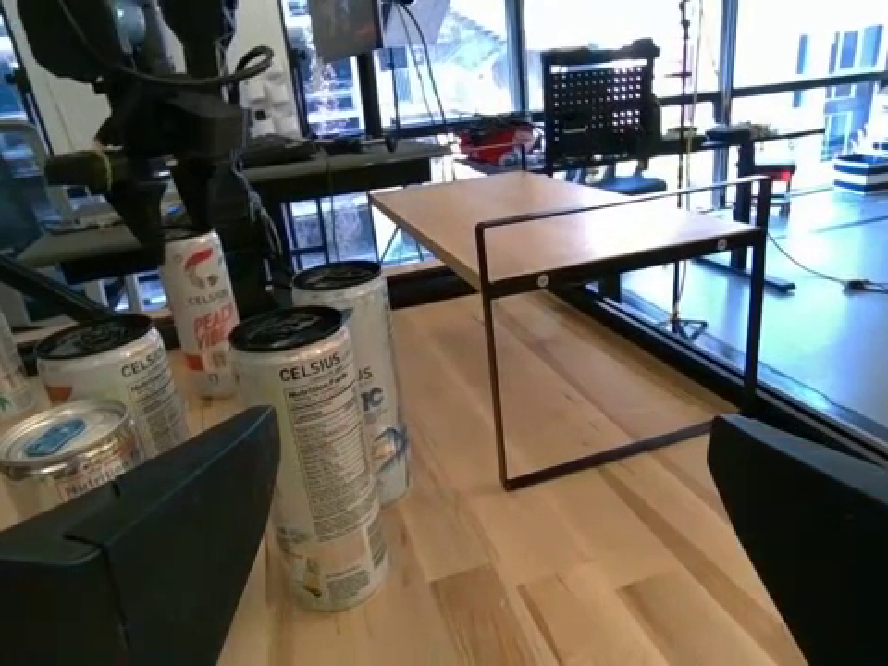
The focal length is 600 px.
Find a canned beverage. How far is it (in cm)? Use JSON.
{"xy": [343, 285], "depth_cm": 34.3}
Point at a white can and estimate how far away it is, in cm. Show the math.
Position in the image: (195, 278)
Edge pixels: (184, 228), (222, 396)
Span in the image = sqrt((222 - 184)^2 + (396 - 228)^2) = 172 px
Actual span: about 16.1 cm
Depth = focal length * actual span / span in the image = 600 * 16.1 / 172 = 56.2 cm
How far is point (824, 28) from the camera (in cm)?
441.2
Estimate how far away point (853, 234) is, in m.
3.761
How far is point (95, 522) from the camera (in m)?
0.061
